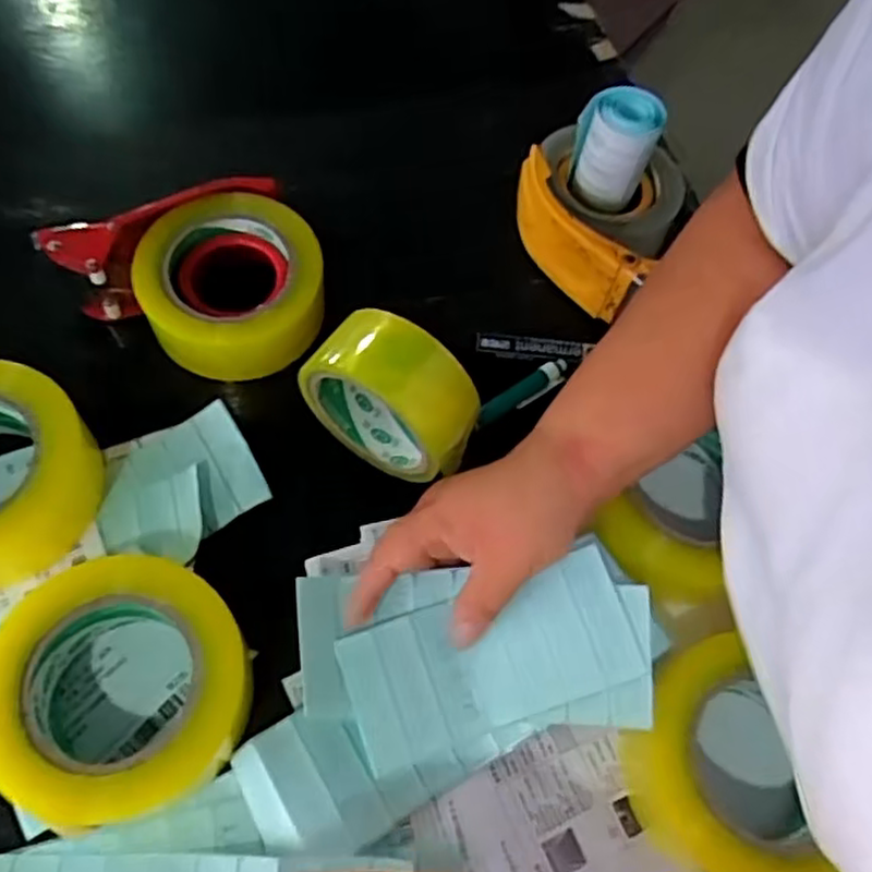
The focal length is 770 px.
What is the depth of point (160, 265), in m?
0.487
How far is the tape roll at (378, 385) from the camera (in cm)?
47.3
